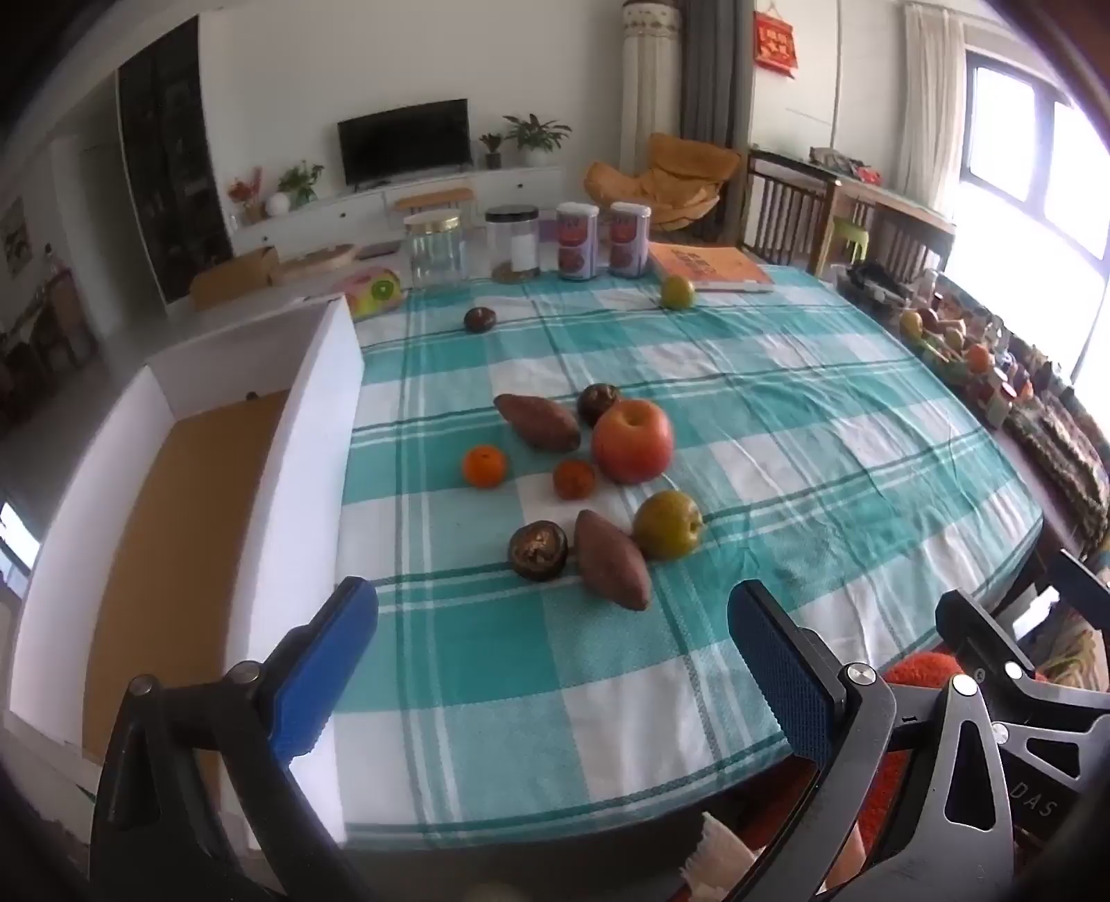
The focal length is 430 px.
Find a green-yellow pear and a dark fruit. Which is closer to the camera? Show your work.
Green-yellow pear: at (667, 524), depth ≈ 27.4 cm
Dark fruit: at (479, 320), depth ≈ 51.3 cm
Depths: 27.4 < 51.3
Closer: green-yellow pear
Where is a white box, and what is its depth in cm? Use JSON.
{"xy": [229, 452], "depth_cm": 37.1}
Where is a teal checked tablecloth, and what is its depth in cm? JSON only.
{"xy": [798, 431], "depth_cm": 38.9}
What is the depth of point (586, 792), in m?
0.186
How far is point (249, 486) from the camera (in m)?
0.338
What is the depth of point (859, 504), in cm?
31.9
